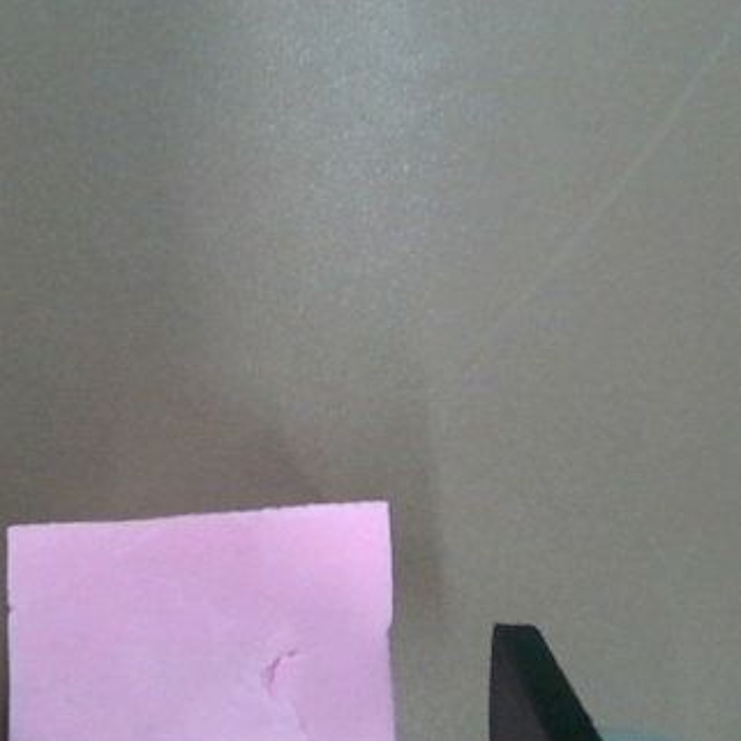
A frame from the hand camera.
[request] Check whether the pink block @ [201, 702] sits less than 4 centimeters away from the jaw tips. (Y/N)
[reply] Y
